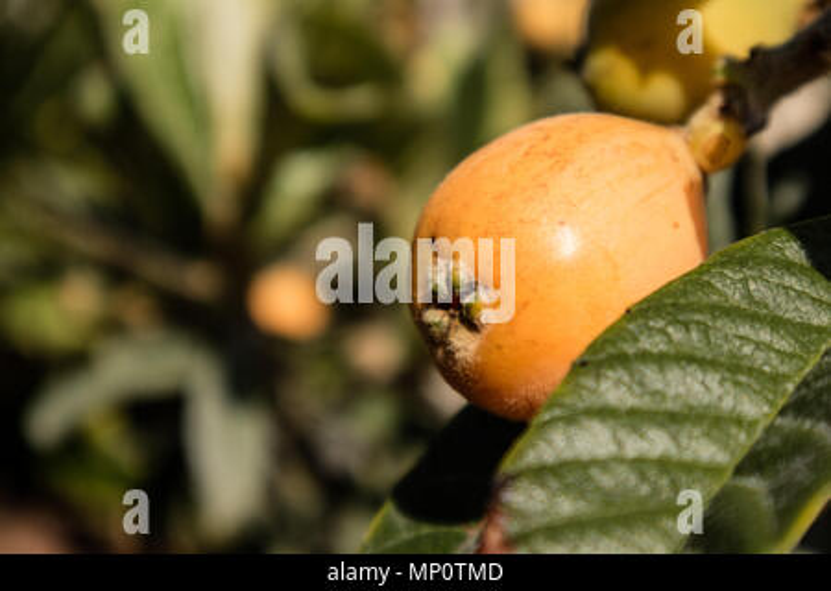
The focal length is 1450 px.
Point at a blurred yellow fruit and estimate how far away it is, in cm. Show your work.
Location: (287, 303)
Edges: (255, 277), (322, 331)
Apparent size = sqrt((322 - 255)^2 + (331 - 277)^2) = 86 px
Actual size: about 3.8 cm
Depth = focal length * actual size / apparent size = 1450 * 3.8 / 86 = 64.1 cm
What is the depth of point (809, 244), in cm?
27.9
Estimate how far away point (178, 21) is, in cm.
55.6
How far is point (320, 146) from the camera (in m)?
0.595
